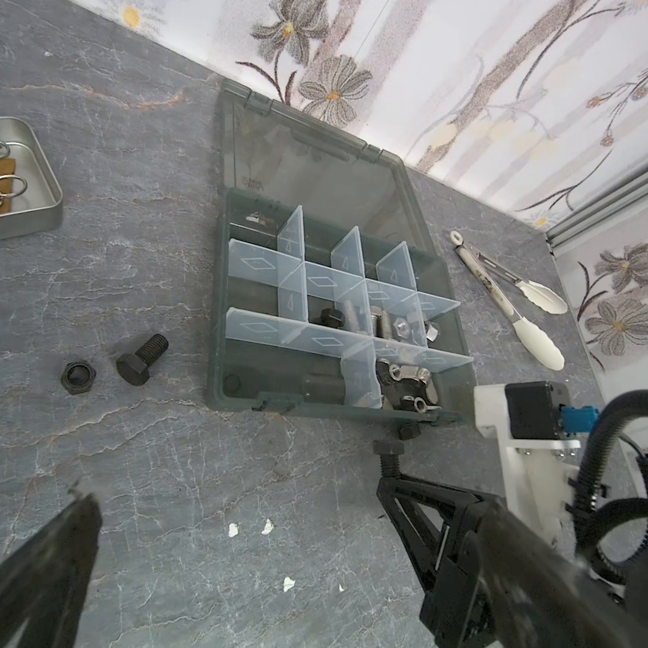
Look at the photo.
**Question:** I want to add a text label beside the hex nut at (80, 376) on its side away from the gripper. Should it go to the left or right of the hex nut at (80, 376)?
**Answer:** left

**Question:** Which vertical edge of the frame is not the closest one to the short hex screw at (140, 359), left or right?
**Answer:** right

